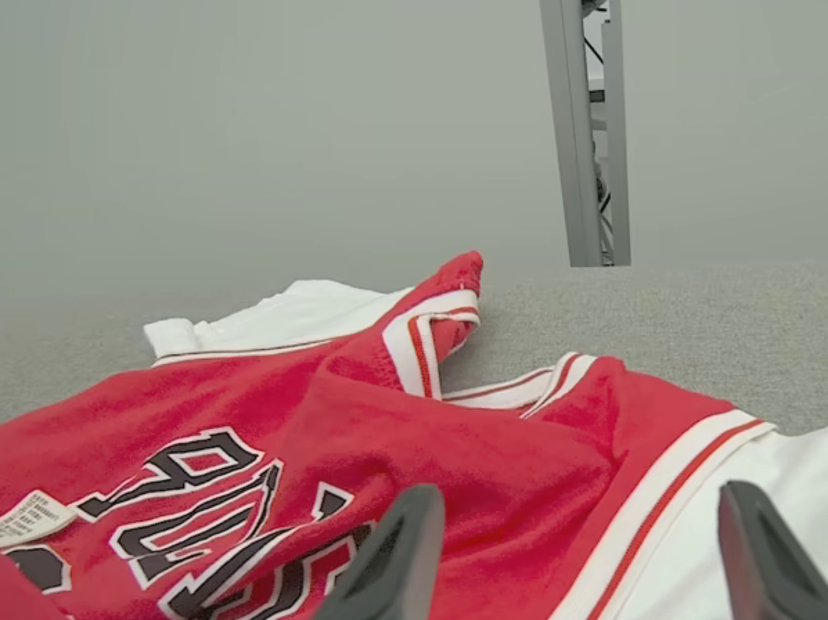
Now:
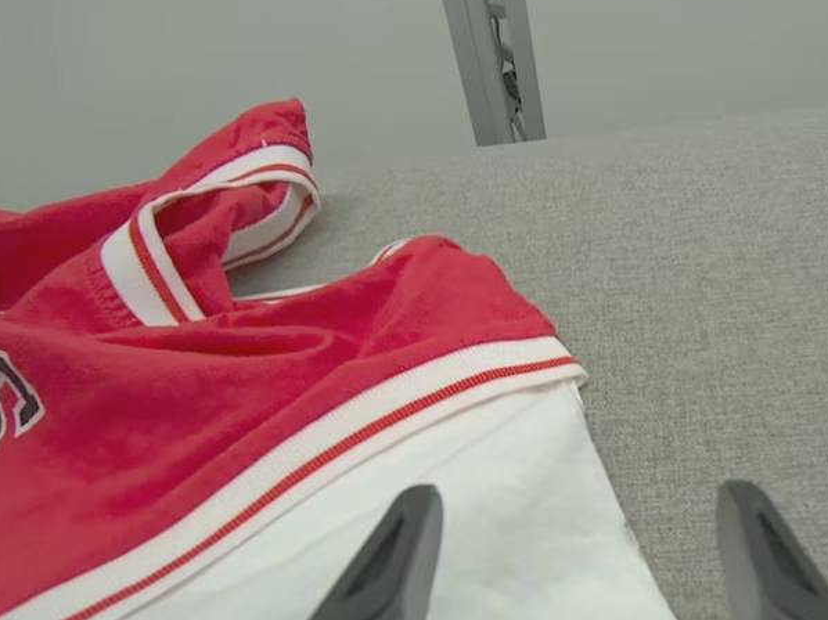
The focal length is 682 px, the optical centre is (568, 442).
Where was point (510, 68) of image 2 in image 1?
[604, 190]
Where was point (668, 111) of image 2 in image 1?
[740, 236]
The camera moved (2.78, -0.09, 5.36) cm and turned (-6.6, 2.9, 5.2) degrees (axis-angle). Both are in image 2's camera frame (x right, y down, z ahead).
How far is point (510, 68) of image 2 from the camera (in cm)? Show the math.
In image 1: (604, 190)
Lens distortion: small
Without the rotation = (604, 190) rotated by (6.6, -2.9, -5.2) degrees = (543, 96)
Disparity in x = 543 - 510 = 33 px
Pixels from centre = 543 - 568 = -25 px
Depth = (focal length · move right - pixels from centre · move ahead) / disparity = (682 · 2.78 - (-25) · 5.36) / 33 = (1895.96 - (-134)) / 33 = 2029.96 / 33 = 61.5 cm
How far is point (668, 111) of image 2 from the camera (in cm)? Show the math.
In image 1: (740, 236)
Lens distortion: small
Without the rotation = (740, 236) rotated by (6.6, -2.9, -5.2) degrees = (687, 136)
Disparity in y = 136 - 111 = 25 px
Pixels from centre = 136 - 442 = -306 px
Depth = (focal length · move down - pixels from centre · move ahead) / disparity = (682 · (-0.09) - (-306) · 5.36) / 25 = (-61.38 - (-1640.16)) / 25 = 1578.78 / 25 = 63.2 cm
